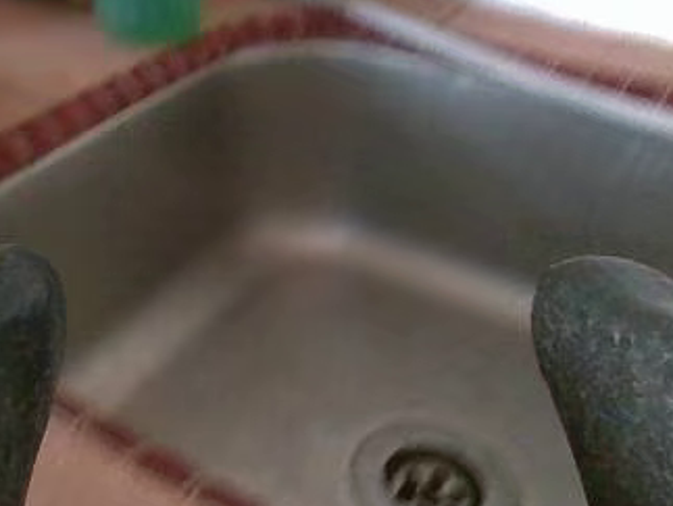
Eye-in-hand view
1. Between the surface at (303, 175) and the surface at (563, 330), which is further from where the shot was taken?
The surface at (303, 175)
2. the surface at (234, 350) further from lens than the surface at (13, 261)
Yes
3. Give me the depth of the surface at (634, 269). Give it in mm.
94 mm
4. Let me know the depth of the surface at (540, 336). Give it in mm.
104 mm
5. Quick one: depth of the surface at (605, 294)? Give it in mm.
90 mm
